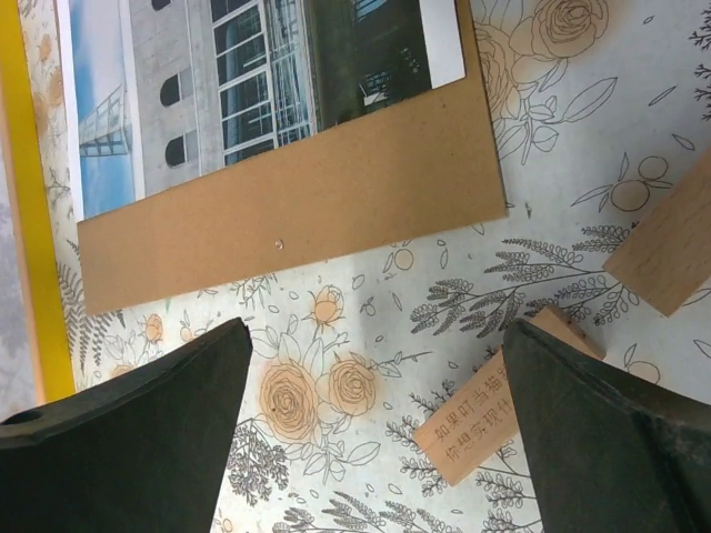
- the depth at the spot at pixel (318, 462)?
- 9.2in
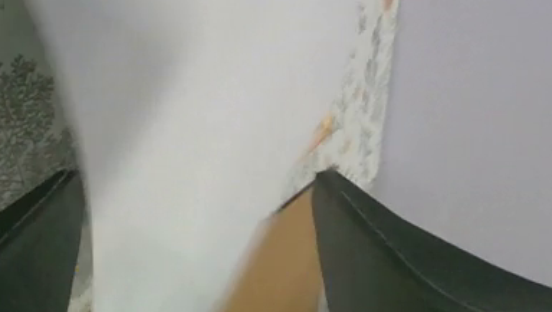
- the depth at the spot at pixel (203, 302)?
- 18.5in
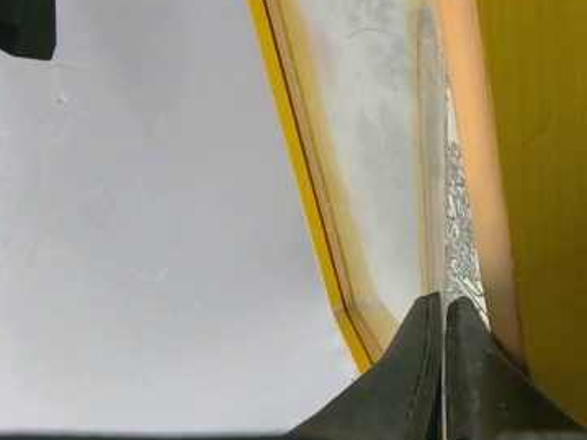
- the depth at the spot at pixel (175, 347)?
- 24.7in
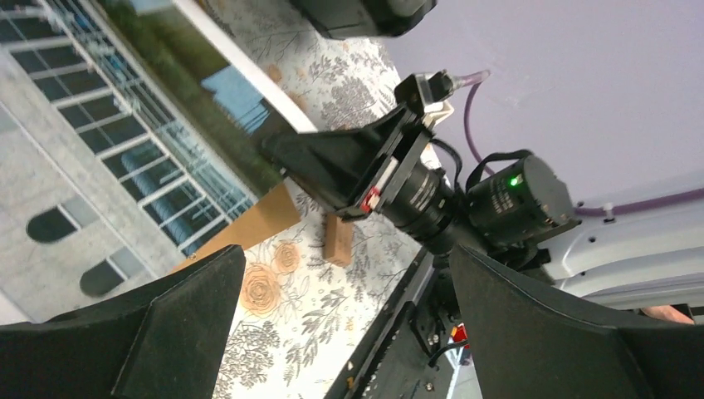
- the depth at the spot at pixel (100, 283)?
- 7.5in
